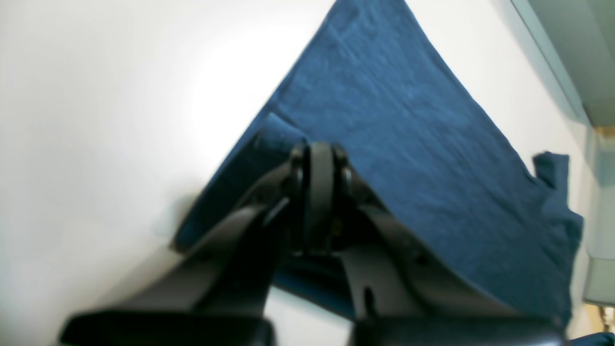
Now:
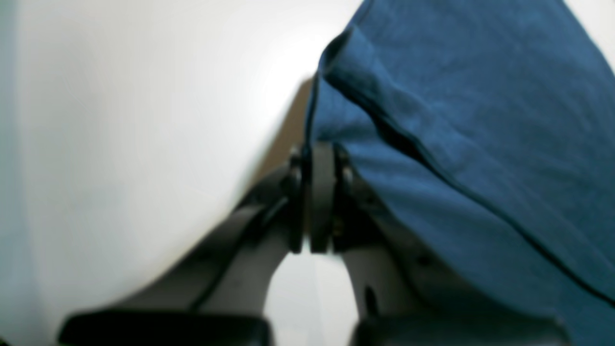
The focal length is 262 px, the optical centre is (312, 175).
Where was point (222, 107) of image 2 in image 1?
[110, 189]
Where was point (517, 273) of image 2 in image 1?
hidden
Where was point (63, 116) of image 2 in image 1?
out of view
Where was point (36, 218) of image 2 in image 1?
out of view
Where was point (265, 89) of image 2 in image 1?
[156, 168]
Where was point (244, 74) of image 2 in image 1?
[134, 155]
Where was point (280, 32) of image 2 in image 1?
[172, 113]
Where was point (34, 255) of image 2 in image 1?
out of view
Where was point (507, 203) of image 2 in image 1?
hidden
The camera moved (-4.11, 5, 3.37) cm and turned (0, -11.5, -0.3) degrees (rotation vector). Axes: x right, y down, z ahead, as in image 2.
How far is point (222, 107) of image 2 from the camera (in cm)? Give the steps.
Match in image 1: (110, 189)
Lens distortion: small
Without the rotation = (110, 189) rotated by (0, 11.5, 0.3) degrees = (183, 187)
Disparity in y = 187 − 107 = 80 px
Pixels from centre = 187 − 175 = 12 px
Depth = (focal length × move down − pixels from centre × move ahead) / disparity = (262 × 5 − 12 × 3.37) / 80 = (1310 − 40.44) / 80 = 1269.56 / 80 = 15.9 cm
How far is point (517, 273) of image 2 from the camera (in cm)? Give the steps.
Match in image 1: hidden, so can't triangulate
Depth ≈ 20.5 cm
